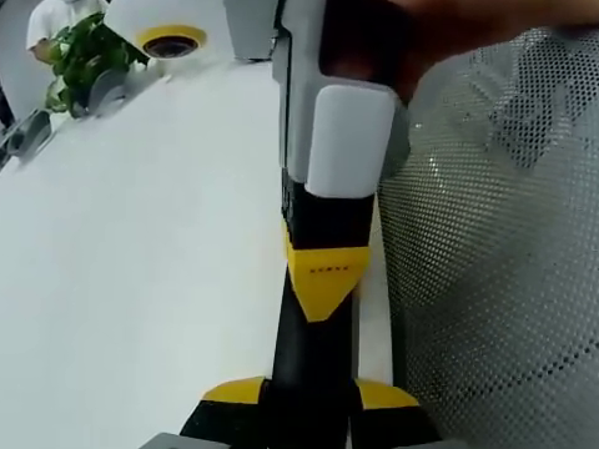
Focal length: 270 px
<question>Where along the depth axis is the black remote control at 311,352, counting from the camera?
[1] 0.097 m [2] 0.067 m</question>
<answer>1</answer>
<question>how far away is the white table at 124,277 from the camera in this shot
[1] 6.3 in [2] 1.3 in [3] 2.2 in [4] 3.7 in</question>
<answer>1</answer>
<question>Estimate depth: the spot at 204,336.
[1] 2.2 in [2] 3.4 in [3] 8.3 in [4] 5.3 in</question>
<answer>4</answer>
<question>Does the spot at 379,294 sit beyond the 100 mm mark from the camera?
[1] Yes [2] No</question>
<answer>1</answer>
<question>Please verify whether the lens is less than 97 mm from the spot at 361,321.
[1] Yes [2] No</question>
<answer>2</answer>
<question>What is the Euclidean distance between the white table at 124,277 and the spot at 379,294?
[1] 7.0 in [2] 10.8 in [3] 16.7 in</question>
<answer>1</answer>
